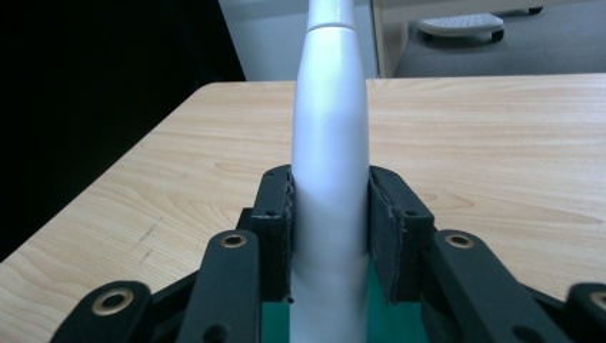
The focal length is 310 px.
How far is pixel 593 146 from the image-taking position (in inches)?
9.32

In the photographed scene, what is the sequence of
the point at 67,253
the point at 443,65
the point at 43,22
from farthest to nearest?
the point at 443,65 → the point at 43,22 → the point at 67,253

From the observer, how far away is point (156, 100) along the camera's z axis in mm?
1229

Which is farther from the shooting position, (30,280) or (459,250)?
(30,280)

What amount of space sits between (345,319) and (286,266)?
30 mm

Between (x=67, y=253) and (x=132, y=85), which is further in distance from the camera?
(x=132, y=85)

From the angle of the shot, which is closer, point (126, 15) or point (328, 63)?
point (328, 63)

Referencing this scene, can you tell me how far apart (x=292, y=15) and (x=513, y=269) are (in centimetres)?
128.6

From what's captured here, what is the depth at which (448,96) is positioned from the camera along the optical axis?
1.075 feet

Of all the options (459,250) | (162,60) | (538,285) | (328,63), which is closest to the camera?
(459,250)

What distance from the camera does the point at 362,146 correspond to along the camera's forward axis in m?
0.10

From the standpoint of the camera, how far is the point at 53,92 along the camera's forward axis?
0.92 metres

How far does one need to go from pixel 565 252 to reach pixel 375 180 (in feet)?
0.56

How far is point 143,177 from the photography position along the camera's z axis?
0.36 m

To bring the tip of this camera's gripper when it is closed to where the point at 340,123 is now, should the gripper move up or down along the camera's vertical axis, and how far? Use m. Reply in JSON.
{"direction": "up", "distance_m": 0.023}

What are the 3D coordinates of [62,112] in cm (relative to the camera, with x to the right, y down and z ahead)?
(-73.2, -18.4, 94.1)

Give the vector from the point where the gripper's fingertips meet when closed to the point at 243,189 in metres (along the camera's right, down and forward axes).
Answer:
(-0.065, 0.008, 0.189)

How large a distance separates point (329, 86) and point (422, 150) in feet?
0.70

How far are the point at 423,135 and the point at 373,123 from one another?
0.175ft

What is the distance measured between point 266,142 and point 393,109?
0.472ft

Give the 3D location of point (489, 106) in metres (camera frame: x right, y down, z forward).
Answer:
(0.183, -0.064, 0.300)

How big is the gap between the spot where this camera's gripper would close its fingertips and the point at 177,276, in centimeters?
18.6

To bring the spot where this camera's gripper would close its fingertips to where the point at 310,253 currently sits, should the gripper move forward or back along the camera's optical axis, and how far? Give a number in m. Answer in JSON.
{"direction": "back", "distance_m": 0.020}

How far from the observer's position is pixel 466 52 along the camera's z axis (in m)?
1.52

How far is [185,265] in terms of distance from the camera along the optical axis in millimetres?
252

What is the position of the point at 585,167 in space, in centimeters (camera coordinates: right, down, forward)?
(20.8, -0.3, 22.5)

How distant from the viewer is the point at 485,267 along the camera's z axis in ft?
0.20
